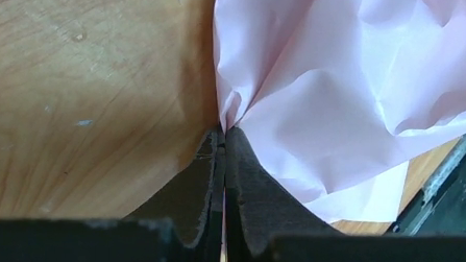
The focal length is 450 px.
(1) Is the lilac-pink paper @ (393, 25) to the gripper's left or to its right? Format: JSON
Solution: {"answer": "right"}
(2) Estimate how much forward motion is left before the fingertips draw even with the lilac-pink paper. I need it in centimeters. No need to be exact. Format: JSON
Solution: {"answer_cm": 2}
